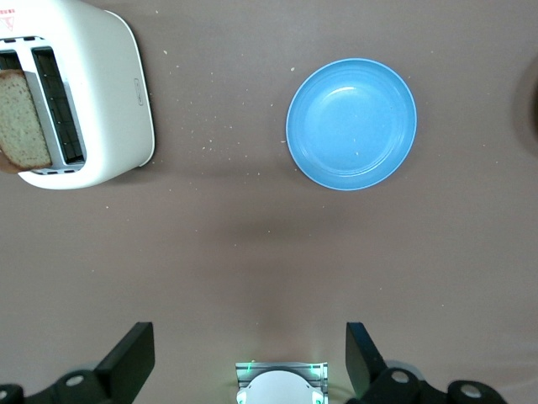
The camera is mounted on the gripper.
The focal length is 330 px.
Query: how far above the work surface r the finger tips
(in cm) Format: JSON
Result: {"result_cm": 40.6}
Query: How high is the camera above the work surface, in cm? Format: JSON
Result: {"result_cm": 53.9}
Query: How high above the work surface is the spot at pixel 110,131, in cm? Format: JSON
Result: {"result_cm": 14.3}
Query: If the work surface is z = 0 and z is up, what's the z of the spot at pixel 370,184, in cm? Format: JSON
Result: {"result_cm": 2.2}
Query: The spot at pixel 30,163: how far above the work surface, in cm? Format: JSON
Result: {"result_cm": 19.3}
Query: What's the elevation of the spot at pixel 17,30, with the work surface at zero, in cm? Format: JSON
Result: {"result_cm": 16.5}
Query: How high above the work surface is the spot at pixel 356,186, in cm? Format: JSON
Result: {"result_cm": 2.0}
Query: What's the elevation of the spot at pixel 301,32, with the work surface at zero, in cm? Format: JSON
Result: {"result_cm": 0.0}
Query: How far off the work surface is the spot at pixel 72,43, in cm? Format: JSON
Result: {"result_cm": 16.1}
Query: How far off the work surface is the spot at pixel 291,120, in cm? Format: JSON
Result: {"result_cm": 2.0}
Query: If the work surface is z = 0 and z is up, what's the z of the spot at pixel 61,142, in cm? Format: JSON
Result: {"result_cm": 15.5}
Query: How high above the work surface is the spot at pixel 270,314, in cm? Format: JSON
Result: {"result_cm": 0.0}
